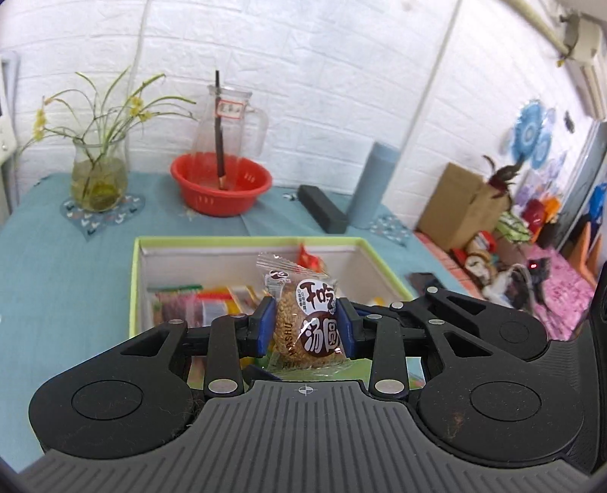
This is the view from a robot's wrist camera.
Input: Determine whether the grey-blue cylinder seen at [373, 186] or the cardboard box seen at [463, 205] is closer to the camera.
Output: the grey-blue cylinder
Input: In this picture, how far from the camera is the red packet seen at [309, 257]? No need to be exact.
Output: 12 inches
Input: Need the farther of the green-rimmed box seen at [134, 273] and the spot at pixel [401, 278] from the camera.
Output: the spot at pixel [401, 278]
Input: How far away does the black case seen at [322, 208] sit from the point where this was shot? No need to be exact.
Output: 22 inches
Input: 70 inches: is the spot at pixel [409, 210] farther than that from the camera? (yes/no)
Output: no
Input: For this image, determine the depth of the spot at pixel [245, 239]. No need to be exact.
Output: 12 inches
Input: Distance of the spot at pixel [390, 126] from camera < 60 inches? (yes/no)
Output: yes
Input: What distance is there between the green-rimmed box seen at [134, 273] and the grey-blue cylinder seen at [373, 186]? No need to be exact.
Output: 19 inches
